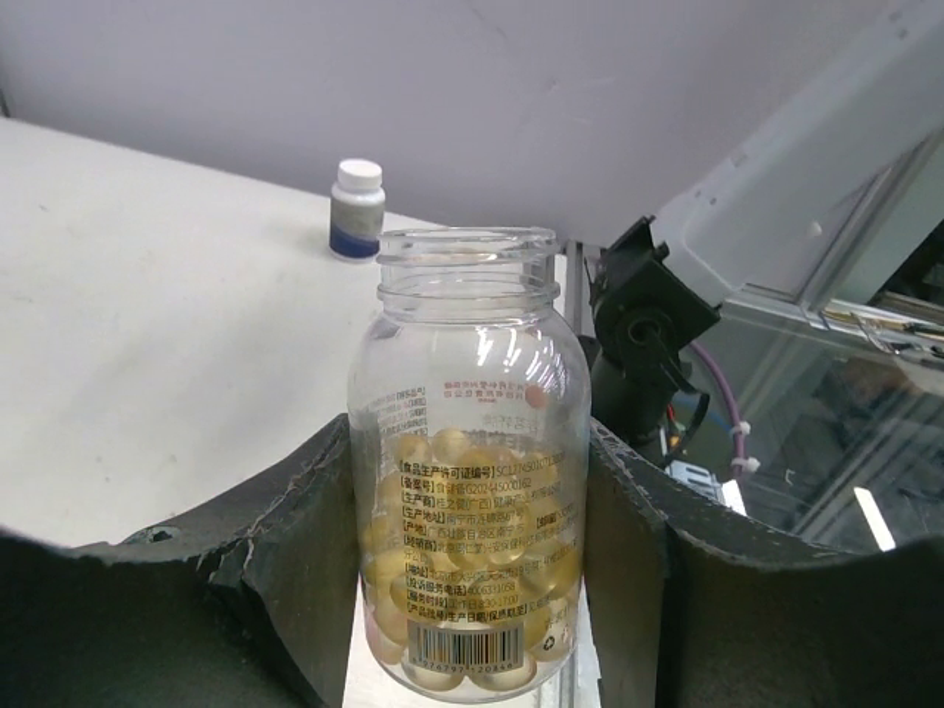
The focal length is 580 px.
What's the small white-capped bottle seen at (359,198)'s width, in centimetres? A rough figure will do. 5 centimetres
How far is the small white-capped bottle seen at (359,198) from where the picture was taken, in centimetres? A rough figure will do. 52 centimetres
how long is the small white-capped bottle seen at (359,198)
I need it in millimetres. 91 millimetres
